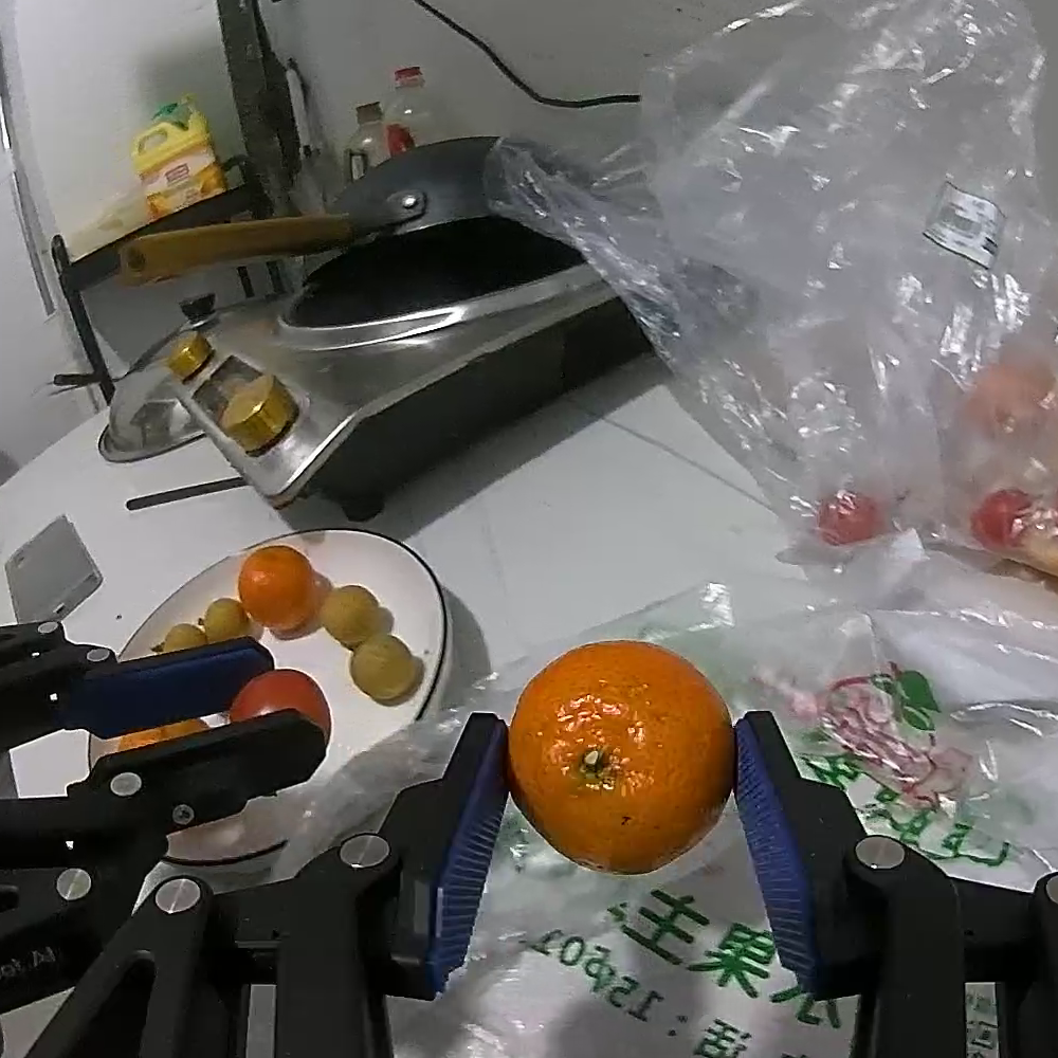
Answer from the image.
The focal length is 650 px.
Comparing how far the orange at pixel (x=619, y=731) and the white plate are from the camera, the nearer is the orange.
The real width of the orange at pixel (x=619, y=731) is roughly 3.9 cm.
